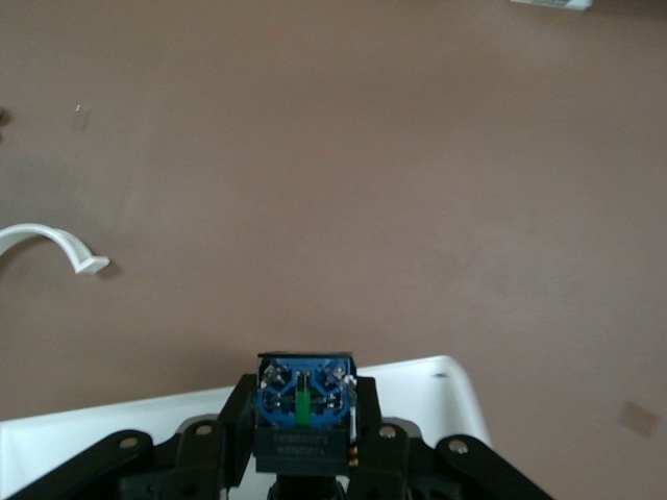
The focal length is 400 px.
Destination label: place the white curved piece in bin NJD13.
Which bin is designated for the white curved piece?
Bin NJD13.
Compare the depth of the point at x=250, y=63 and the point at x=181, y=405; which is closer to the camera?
The point at x=181, y=405.
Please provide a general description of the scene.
The photo shows a plain brown surface with a white curved object at the left edge and part of a pale object at the top right. At the bottom, a black gripper with a blue and green component in its centre extends over a white container with a rounded corner.
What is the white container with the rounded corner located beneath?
The black gripper.
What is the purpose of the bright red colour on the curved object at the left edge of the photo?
The curved object is white, not red.
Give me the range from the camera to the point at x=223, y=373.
43 cm.
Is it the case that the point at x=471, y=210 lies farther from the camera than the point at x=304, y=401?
Yes.
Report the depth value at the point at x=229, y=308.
44 cm.
